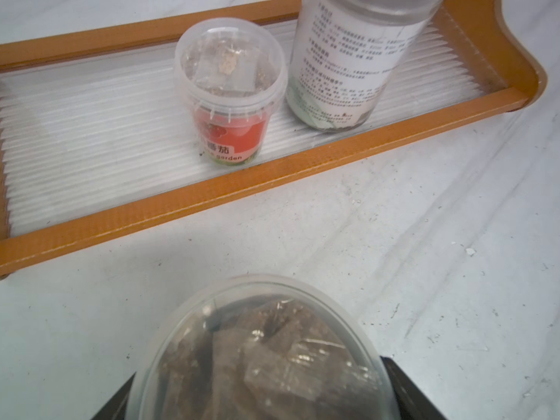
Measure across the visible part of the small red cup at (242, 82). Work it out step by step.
True size ≈ 6.4 cm
Opposite edges: (188, 107), (286, 62)
Size in the image = √((286 - 188)² + (107 - 62)²) = 108 px
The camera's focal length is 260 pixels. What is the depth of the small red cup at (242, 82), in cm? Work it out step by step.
Distance from the camera = focal length × true size / size in the image = 260 × 6.4 / 108 = 15.4 cm
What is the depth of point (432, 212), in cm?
22.5
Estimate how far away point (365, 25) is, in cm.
14.7
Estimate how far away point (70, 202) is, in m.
0.20
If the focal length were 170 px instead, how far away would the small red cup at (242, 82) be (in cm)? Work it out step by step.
Distance from the camera = focal length × true size / size in the image = 170 × 6.4 / 108 = 10.1 cm
